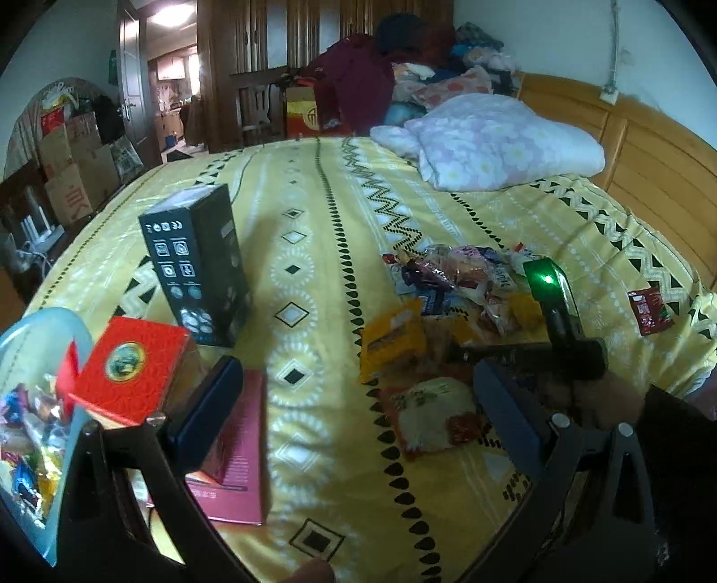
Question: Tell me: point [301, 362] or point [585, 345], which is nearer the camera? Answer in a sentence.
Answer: Point [585, 345] is the nearer one.

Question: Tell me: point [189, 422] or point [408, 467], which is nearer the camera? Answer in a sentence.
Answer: Point [189, 422] is the nearer one.

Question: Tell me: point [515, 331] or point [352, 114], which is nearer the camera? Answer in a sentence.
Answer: Point [515, 331] is the nearer one.

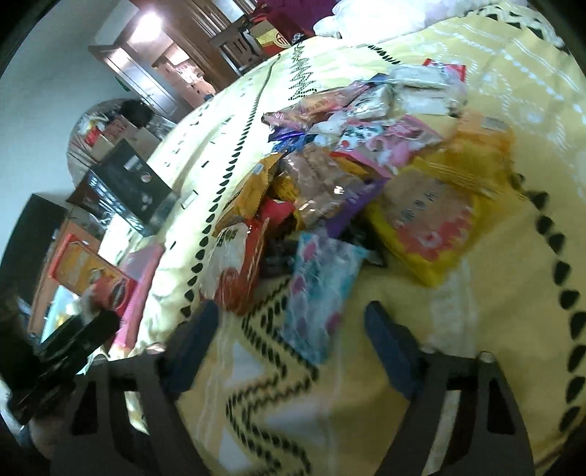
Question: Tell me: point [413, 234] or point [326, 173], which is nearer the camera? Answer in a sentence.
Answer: Point [413, 234] is the nearer one.

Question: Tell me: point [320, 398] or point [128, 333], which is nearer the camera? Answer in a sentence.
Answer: Point [320, 398] is the nearer one.

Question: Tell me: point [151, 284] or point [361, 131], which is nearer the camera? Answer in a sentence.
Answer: Point [361, 131] is the nearer one.

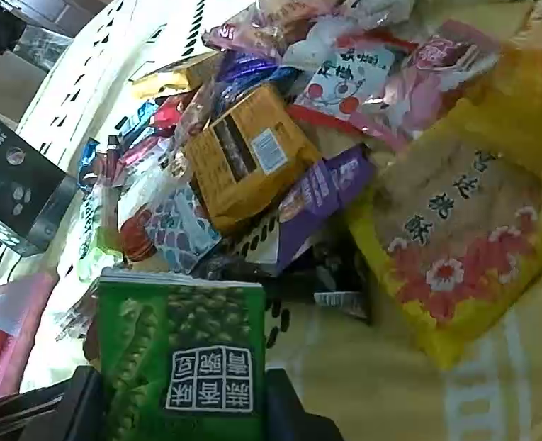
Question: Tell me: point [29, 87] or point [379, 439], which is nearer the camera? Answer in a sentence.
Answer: Point [379, 439] is the nearer one.

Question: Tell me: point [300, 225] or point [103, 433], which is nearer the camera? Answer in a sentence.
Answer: Point [103, 433] is the nearer one.

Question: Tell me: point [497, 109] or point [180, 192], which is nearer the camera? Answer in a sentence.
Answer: Point [497, 109] is the nearer one.

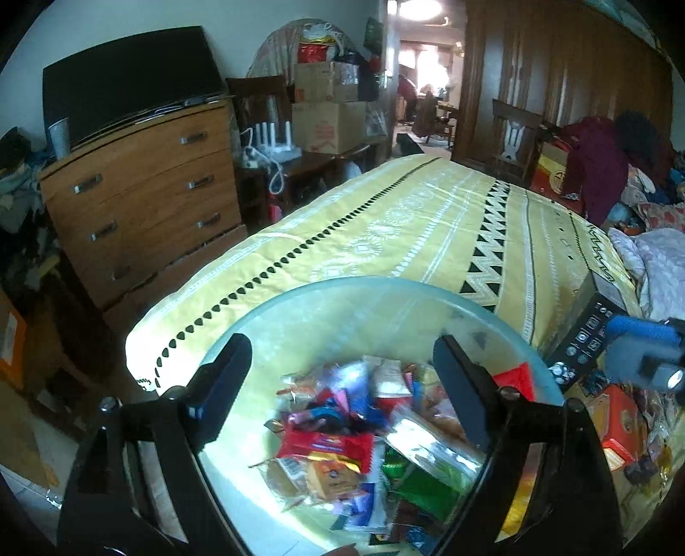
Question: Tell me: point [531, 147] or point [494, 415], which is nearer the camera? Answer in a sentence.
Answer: Point [494, 415] is the nearer one.

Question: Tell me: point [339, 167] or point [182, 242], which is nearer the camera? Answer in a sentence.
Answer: Point [182, 242] is the nearer one.

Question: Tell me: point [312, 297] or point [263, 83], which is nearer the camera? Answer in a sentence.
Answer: Point [312, 297] is the nearer one.

